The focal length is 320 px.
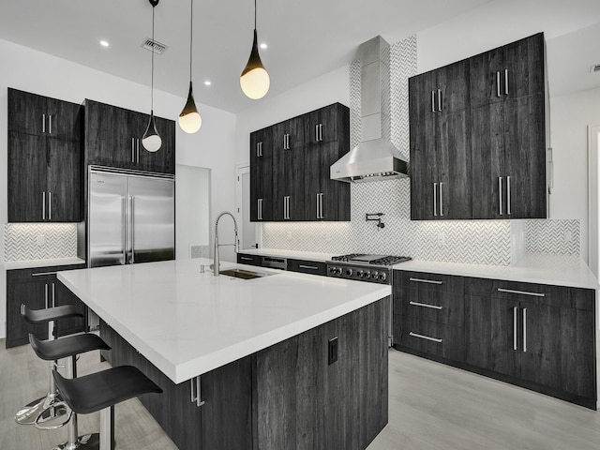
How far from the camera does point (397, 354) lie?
10.5ft

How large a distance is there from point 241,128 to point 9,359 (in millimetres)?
4621

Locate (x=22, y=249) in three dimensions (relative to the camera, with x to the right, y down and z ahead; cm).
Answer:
(-333, 30, 387)

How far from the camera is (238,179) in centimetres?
611

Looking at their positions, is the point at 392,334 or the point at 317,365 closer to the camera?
the point at 317,365

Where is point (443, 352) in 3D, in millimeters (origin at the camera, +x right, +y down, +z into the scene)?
(1291, 1148, 2900)

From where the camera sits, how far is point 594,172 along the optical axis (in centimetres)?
400

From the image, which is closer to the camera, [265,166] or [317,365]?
[317,365]

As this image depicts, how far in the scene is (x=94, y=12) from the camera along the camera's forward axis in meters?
3.19

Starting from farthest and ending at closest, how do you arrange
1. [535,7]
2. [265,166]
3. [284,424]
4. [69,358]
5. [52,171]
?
[265,166] > [52,171] > [535,7] > [69,358] > [284,424]

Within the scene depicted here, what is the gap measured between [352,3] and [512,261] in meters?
2.90

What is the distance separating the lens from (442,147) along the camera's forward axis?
317cm

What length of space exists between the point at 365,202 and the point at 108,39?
3529 millimetres

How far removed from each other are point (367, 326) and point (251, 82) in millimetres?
1534

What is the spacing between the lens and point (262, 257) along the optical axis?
4590 millimetres

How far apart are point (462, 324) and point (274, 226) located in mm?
3317

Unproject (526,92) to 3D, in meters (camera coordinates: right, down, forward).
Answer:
(1.87, -1.10, 2.67)

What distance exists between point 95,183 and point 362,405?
3.82m

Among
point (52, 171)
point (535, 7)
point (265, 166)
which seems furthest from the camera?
point (265, 166)

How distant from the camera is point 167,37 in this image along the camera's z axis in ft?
11.9

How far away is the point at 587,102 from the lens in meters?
4.10

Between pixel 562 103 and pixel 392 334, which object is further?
pixel 562 103

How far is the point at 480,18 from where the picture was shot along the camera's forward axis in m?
3.19
